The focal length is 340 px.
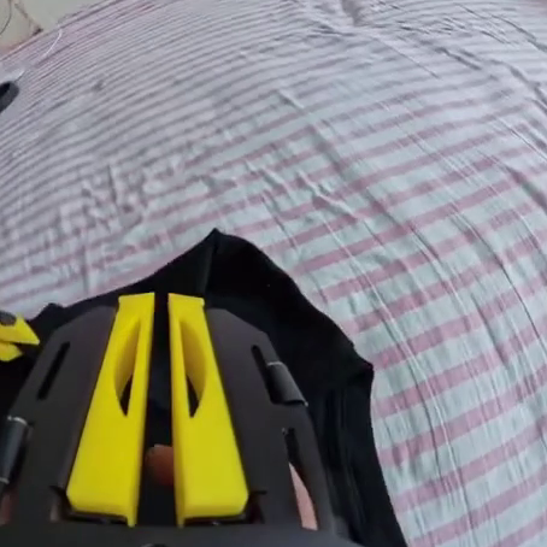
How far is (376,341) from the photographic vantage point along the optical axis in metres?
0.324

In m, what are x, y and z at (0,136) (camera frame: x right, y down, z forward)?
(-0.696, -0.399, 0.665)

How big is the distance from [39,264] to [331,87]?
55.9 centimetres

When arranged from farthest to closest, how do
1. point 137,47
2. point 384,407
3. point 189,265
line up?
point 137,47 > point 189,265 > point 384,407

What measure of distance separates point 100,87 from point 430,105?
703 millimetres

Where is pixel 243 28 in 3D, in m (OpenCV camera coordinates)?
(-0.027, -0.595, 0.720)

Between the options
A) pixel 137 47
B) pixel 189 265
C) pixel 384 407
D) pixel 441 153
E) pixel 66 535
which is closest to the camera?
pixel 66 535

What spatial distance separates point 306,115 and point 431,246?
0.914ft

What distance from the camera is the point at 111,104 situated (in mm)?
623

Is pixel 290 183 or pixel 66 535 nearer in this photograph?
pixel 66 535

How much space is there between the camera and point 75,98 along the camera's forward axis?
67.7 centimetres

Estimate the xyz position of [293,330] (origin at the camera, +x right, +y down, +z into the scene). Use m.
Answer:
(0.020, 0.053, 0.323)

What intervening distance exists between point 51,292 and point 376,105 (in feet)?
1.853

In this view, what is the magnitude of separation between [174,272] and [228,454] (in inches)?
13.27

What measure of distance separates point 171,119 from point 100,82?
13.30 inches

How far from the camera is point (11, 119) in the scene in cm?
70.3

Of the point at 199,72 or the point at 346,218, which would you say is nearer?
the point at 346,218

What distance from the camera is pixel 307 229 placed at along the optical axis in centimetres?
40.6

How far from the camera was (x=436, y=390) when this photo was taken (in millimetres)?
296

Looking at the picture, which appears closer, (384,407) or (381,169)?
(384,407)

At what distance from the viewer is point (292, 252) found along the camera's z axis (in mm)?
393

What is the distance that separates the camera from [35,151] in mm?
587

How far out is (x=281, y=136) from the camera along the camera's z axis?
1.615 ft
